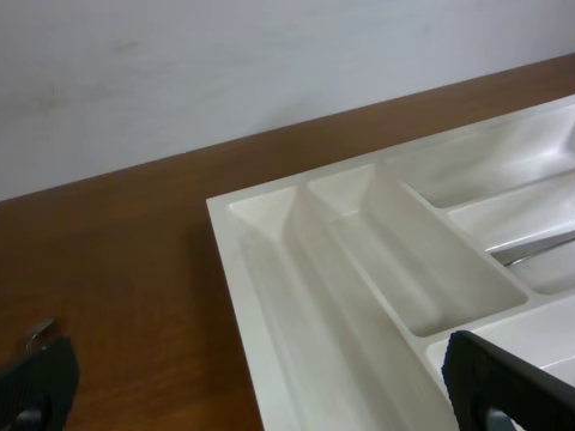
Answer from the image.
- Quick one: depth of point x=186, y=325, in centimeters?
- 31.5 centimeters
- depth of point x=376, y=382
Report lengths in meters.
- 0.255 meters
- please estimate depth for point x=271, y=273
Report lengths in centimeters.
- 35.3 centimeters
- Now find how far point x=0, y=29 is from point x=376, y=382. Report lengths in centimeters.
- 57.2 centimeters
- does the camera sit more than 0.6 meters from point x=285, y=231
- nope
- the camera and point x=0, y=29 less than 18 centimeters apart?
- nope
